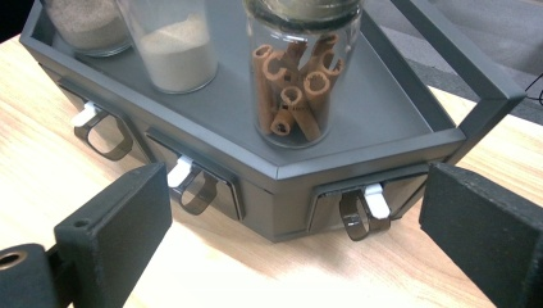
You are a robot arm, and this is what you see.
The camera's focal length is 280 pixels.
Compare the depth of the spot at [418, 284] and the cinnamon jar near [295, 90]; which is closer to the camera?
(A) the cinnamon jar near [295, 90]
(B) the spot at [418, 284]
A
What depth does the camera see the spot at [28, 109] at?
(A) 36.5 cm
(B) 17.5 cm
A
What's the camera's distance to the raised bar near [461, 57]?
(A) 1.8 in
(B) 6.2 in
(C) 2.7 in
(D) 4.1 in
B
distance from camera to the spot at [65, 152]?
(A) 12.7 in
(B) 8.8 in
A
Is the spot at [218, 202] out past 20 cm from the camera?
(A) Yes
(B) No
A
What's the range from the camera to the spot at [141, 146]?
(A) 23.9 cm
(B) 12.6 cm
A
